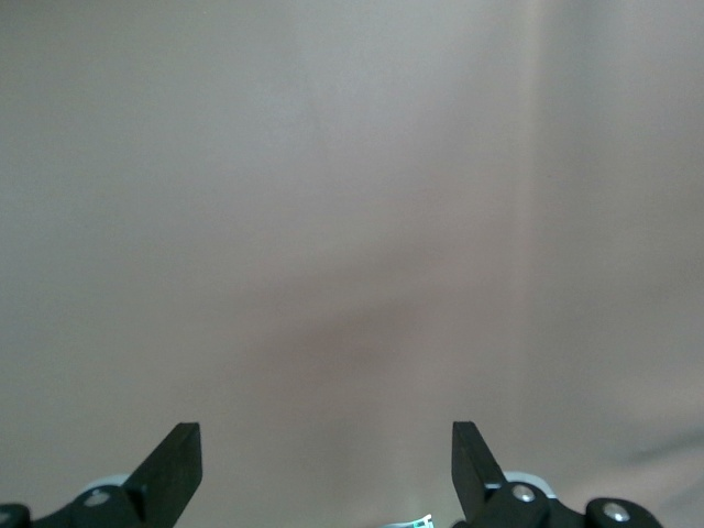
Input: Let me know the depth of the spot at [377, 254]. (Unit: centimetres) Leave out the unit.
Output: 56.9
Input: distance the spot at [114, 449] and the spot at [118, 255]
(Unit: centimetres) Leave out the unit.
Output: 28.4
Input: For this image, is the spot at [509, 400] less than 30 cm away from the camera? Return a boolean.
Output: false
